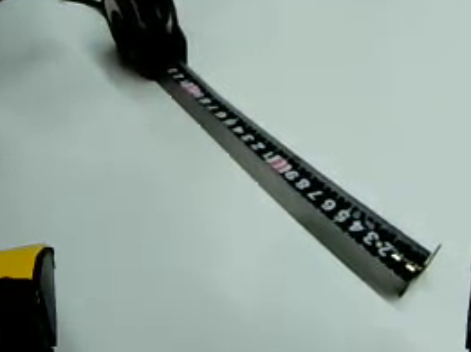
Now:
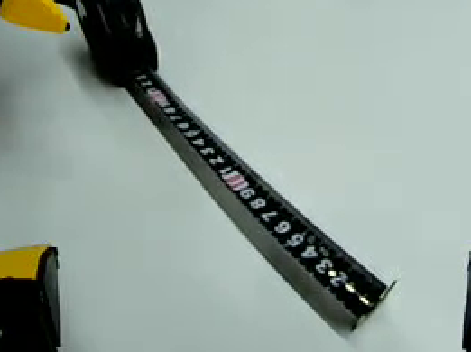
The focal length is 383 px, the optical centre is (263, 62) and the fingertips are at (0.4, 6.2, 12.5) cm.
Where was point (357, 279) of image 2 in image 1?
[403, 248]
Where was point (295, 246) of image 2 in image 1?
[342, 221]
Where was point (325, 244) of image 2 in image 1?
[370, 218]
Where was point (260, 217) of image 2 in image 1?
[307, 196]
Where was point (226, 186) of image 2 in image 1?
[270, 169]
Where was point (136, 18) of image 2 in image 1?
[168, 13]
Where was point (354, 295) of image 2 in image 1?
[401, 262]
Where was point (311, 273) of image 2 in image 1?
[360, 244]
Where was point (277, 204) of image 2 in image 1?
[320, 184]
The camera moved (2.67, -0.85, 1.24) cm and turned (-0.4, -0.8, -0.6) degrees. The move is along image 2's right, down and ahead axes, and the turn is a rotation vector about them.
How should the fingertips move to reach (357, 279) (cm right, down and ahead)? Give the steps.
Match in image 1: (403, 248)
Lens distortion: too large to triangulate
Depth ≈ 15.2 cm
Right of the camera ≈ 4.4 cm
Down from the camera ≈ 10.0 cm
Offset = (right, down, depth) - fingertips = (4.4, 10.0, 15.2) - (0.4, 6.2, 12.5) = (4.0, 3.8, 2.7) cm
Between the fingers? no
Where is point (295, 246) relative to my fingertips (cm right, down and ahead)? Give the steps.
Match in image 1: (342, 221)
Lens distortion: noticeable, but triangulation still works here
Corrected for the turn = (342, 221) rotated by (0.4, 0.8, 0.6) degrees = (346, 219)
Disparity in x = 346 - 295 = 51 px
Pixels from centre = 346 - 263 = 83 px
Depth = (focal length × move right - pixels from centre × move ahead) / disparity = (383 × 2.67 - 83 × 1.24) / 51 = (1022.61 - 102.92) / 51 = 919.69 / 51 = 18.0 cm
Right of the camera ≈ 1.6 cm
Down from the camera ≈ 9.4 cm
Offset = (right, down, depth) - fingertips = (1.6, 9.4, 18.0) - (0.4, 6.2, 12.5) = (1.2, 3.2, 5.5) cm
Between the fingers? no
